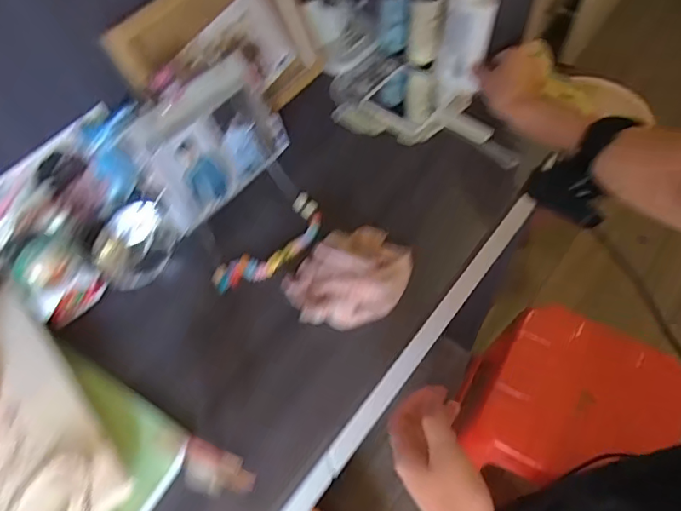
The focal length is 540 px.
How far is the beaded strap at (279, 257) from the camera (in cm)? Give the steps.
Edges: (219, 293), (318, 204)
True span ≈ 13.9 cm
Span in the image = √((318 - 219)² + (293 - 204)²) = 133 px
Distance from the camera = focal length × true span / span in the image = 540 × 13.9 / 133 = 56.4 cm
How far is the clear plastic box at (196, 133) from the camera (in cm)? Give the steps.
Edges: (160, 198), (279, 118)
True span ≈ 14.6 cm
Span in the image = √((279 - 160)² + (198 - 118)²) = 143 px
Distance from the camera = focal length × true span / span in the image = 540 × 14.6 / 143 = 55.1 cm
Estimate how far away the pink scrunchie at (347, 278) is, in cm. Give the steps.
Edges: (282, 279), (409, 279)
True span ≈ 12.4 cm
Span in the image = 409 - 282 = 127 px
Distance from the camera = focal length × true span / span in the image = 540 × 12.4 / 127 = 52.7 cm
